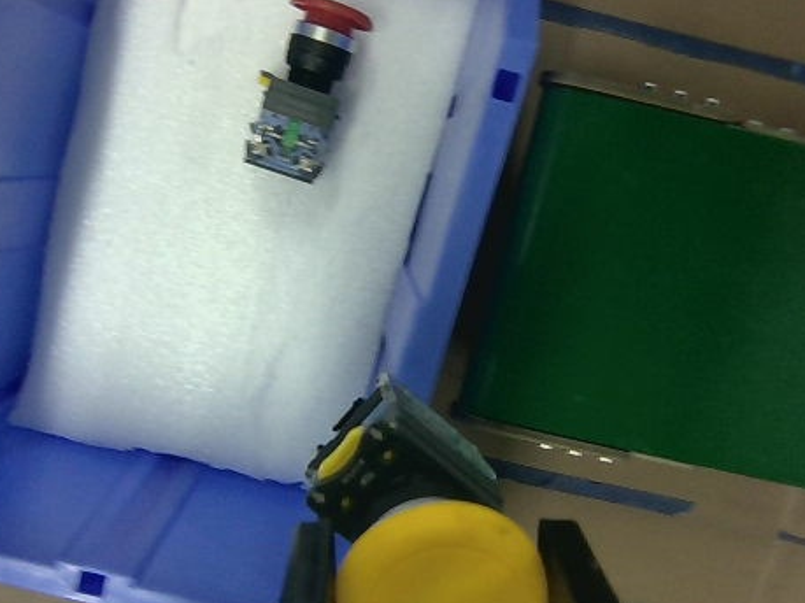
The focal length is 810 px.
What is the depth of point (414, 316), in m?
0.307
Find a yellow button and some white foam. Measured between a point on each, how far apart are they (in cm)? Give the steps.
Yellow button: pixel (442, 584), depth ≈ 13.8 cm
White foam: pixel (216, 288), depth ≈ 38.7 cm
Difference in the image plane ≈ 9.8 cm
Depth difference = 38.7 - 13.8 = 24.9 cm
Distance = √(difference in the image plane² + depth difference²) = √(9.8² + 24.9²) = 26.8 cm
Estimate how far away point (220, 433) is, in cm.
39.8
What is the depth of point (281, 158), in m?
0.375
